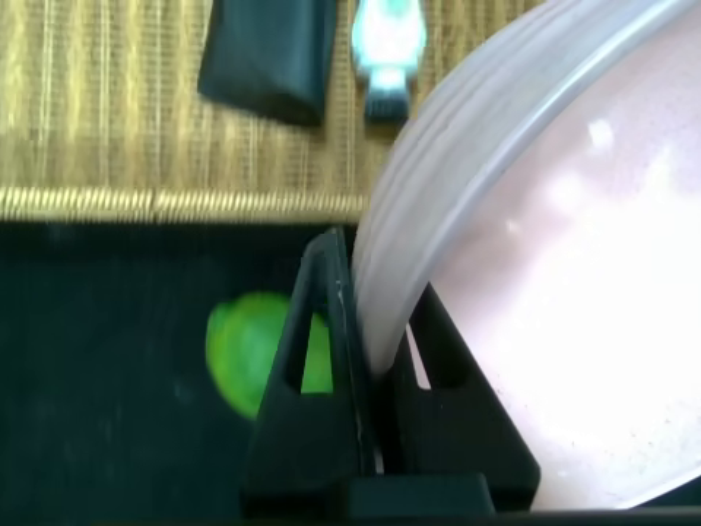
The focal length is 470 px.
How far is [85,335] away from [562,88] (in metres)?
0.266

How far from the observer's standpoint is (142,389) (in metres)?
0.263

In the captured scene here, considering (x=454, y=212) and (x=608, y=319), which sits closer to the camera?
(x=454, y=212)

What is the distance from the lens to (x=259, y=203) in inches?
8.50

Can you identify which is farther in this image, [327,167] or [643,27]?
[327,167]

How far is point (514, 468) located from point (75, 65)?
285 mm

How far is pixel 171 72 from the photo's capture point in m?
0.263

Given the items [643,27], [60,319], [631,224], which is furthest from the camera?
[60,319]

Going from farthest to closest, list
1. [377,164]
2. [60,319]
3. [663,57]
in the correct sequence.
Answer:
[377,164] > [60,319] > [663,57]

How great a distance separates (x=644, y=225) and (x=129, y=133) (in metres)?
0.247

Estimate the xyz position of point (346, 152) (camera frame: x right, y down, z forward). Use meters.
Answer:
(-0.003, -0.068, 0.291)

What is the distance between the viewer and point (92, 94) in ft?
0.819

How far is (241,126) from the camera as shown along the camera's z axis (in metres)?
0.273

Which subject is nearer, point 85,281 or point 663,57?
point 663,57

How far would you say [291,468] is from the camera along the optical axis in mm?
69

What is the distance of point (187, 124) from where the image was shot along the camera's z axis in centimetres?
26.5

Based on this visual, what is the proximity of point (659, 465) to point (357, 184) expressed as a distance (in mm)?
199

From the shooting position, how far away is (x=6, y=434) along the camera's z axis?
0.794 ft

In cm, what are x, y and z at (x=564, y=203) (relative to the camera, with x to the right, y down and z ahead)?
(6.3, -1.8, 14.5)

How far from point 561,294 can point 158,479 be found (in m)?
0.239

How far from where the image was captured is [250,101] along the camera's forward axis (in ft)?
0.836

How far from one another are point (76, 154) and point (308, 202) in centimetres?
13.7

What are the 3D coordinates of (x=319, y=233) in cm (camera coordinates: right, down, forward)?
(-2.0, -1.9, 29.3)
